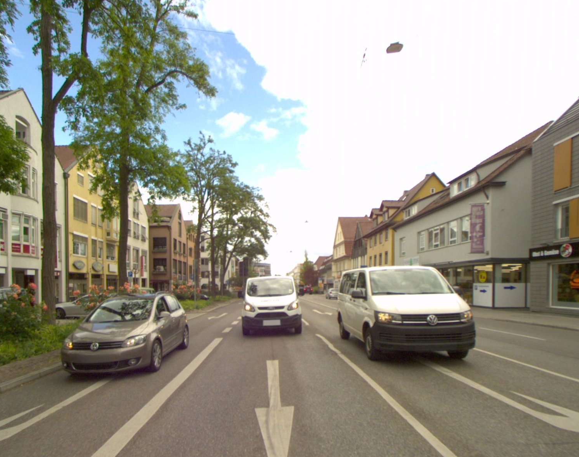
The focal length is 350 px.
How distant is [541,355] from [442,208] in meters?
23.9

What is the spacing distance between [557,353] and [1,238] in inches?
1128

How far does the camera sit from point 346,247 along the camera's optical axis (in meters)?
65.8

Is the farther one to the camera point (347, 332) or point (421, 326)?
point (347, 332)

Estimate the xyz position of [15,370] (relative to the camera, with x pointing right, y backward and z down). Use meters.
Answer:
(-5.36, -6.00, 2.73)

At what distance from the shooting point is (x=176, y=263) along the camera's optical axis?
184 ft

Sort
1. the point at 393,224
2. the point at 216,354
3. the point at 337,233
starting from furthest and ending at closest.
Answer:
the point at 337,233, the point at 393,224, the point at 216,354

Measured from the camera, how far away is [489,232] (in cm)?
2440

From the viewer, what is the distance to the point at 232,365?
7.24m

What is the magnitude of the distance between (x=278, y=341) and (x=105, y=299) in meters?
7.55

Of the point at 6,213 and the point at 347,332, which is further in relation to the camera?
the point at 6,213

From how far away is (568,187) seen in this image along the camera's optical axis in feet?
60.2

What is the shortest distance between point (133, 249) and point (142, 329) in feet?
135

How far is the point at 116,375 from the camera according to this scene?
5.50 metres

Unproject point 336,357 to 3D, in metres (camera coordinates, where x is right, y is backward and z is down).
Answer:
(1.04, -7.75, 2.91)

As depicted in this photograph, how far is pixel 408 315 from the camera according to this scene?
640 centimetres

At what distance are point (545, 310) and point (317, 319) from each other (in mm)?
11521

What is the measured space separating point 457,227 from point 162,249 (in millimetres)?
41156

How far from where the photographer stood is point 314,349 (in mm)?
8727

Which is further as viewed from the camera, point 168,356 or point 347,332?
point 347,332

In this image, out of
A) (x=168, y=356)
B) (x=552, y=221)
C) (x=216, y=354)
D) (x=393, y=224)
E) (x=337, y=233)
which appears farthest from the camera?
(x=337, y=233)

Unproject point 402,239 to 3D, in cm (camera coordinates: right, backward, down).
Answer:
(1177, -3950, 142)

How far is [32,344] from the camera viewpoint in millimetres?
7414
